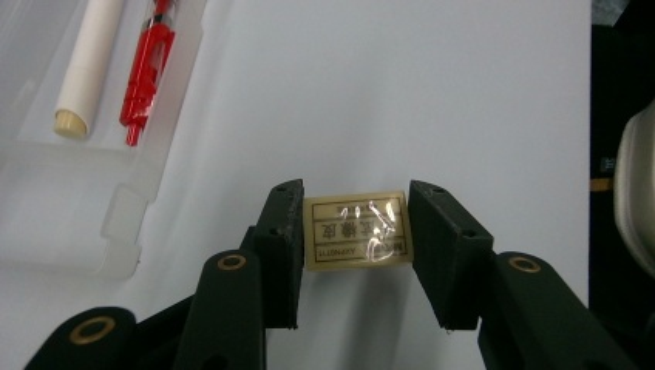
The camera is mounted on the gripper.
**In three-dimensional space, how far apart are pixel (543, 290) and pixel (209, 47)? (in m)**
It's about 0.161 m.

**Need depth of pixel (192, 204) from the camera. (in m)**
0.133 m, roughly.

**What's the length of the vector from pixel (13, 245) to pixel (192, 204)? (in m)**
It's about 0.070 m.

